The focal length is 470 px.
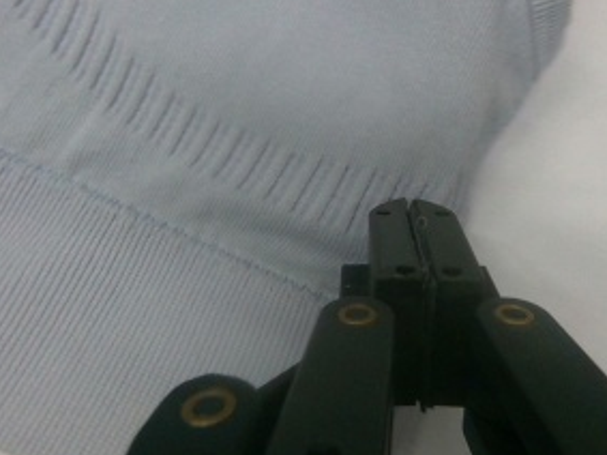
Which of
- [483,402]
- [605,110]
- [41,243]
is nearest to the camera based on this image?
[483,402]

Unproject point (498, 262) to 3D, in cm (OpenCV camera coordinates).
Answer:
(5.2, 1.0, 11.9)

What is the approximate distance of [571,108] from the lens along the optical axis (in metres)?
0.135

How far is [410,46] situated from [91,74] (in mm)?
88

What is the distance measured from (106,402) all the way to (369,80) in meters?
0.098

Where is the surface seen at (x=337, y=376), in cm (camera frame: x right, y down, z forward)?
(0.5, 1.9, 6.0)

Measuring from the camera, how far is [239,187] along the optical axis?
120mm

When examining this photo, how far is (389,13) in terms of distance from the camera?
0.423 ft

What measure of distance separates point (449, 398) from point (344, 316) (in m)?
0.024

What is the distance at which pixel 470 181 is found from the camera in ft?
0.381

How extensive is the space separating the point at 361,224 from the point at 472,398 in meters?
0.052

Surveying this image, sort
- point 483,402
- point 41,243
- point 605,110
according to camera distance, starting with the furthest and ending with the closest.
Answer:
point 605,110 → point 41,243 → point 483,402

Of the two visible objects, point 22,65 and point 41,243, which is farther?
point 22,65

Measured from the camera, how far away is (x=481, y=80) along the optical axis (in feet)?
0.395

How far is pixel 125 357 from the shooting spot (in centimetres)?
10.2

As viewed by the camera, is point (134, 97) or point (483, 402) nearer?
point (483, 402)

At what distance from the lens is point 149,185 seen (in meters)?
0.122

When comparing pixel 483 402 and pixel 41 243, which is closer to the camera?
pixel 483 402

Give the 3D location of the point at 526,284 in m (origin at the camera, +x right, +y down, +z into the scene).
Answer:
(0.059, 0.015, 0.117)

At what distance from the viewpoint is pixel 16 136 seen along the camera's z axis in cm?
12.7

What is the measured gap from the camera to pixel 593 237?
120 mm

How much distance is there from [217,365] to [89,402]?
1.01 inches
